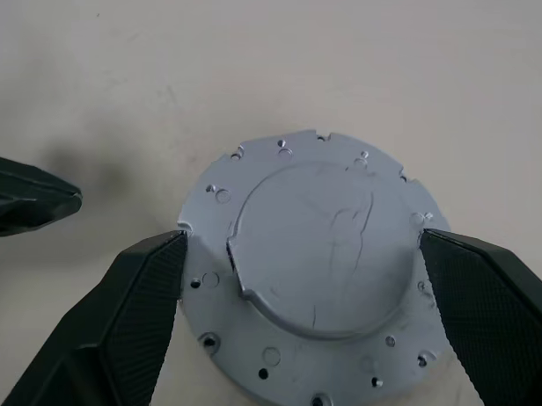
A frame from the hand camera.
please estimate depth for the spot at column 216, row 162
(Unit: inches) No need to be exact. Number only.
4
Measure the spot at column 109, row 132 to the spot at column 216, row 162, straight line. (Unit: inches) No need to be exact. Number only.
5
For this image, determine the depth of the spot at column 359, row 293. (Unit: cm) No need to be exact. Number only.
9
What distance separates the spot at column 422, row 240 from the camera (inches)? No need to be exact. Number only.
4
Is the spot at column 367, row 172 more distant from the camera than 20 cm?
No
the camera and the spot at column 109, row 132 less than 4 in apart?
No
